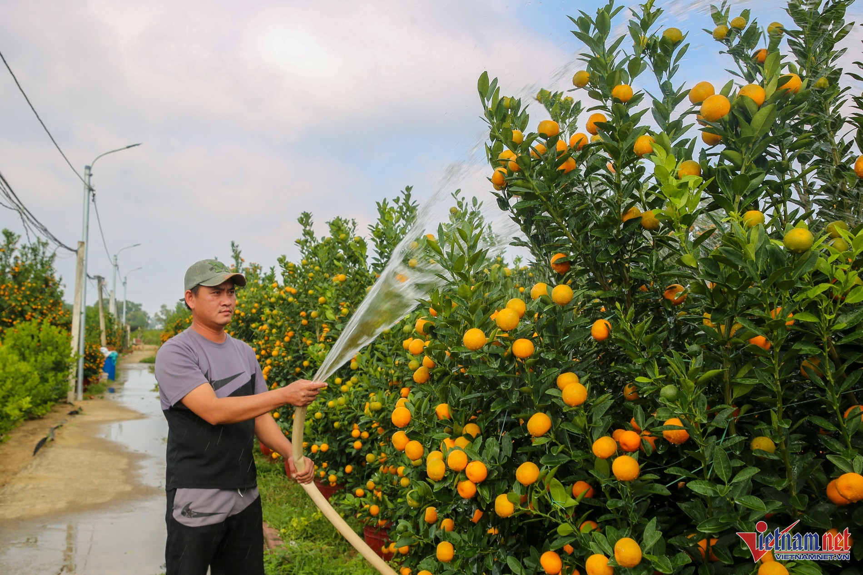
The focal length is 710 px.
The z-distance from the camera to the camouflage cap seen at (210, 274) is 276 cm.
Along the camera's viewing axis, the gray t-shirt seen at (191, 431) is 262 cm out.
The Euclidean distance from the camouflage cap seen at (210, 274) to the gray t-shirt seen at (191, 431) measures 60 cm.
